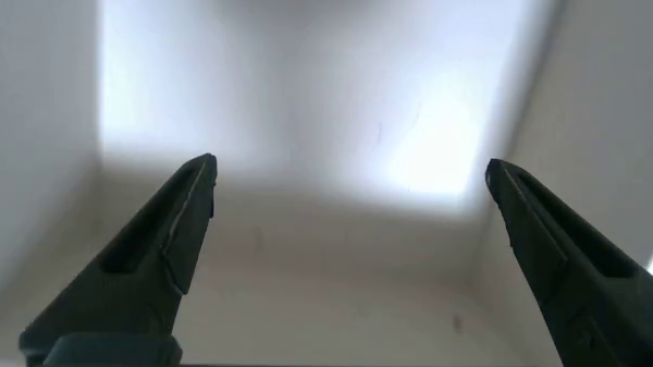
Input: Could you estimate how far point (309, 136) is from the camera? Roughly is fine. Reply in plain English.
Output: Point (309, 136) lies at roughly 297 millimetres from the camera.
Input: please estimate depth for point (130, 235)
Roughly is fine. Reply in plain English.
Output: The distance from the camera to point (130, 235) comes out to 85 millimetres.
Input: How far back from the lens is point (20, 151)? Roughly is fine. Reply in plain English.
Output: Point (20, 151) is at a depth of 194 millimetres.
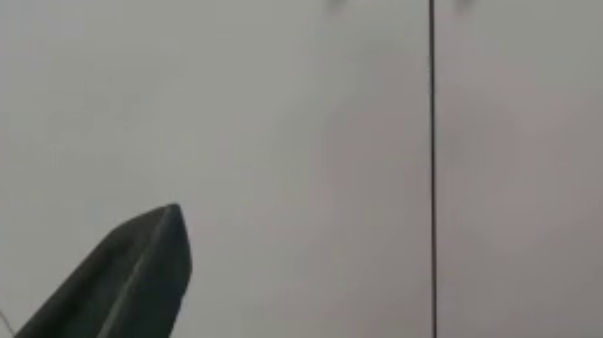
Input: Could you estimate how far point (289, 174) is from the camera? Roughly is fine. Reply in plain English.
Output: Point (289, 174) lies at roughly 609 millimetres from the camera.
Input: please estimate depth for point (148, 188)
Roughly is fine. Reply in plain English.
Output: The distance from the camera to point (148, 188) comes out to 634 millimetres.
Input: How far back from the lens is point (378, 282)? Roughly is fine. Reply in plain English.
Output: Point (378, 282) is at a depth of 671 millimetres.
